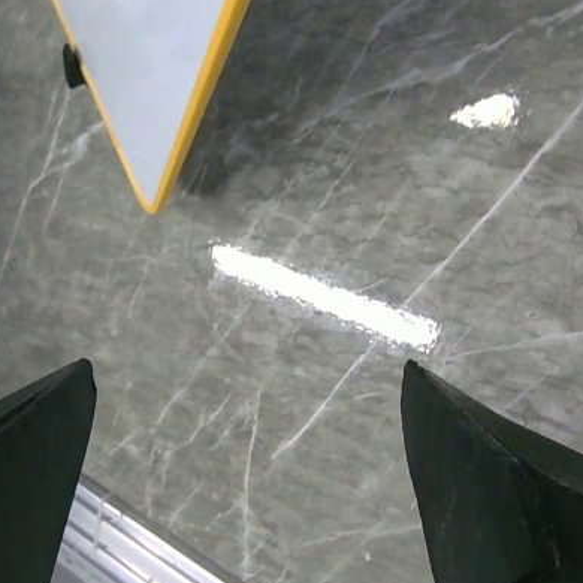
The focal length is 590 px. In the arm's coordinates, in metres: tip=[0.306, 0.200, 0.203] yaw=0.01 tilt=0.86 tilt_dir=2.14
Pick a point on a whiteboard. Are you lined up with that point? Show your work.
Whiteboard: at (150, 15)
Where the gripper would land, going straight down: (452, 282)
Error right in the picture ≈ -0.102 m
Error up in the picture ≈ 0.121 m
Picture right, in the arm's axes = (cos(yaw), sin(yaw)) = (cos(0.01), sin(0.01)) = (1.000, 0.010)
Picture up, in the arm's axes = (-sin(yaw), cos(yaw)) = (-0.010, 1.000)
Move = error right * picture right + error up * picture up = -0.102 * (1.000, 0.010) + 0.121 * (-0.010, 1.000) = (-0.103, 0.120) m
New position = tip + move = (0.306, 0.200) + (-0.103, 0.120) = (0.203, 0.320) m
Length of the move = sqrt((-0.103)^2 + 0.120^2) = 0.158 m
Lined up (within 0.02 m)? 0.158 >= 0.02, so no
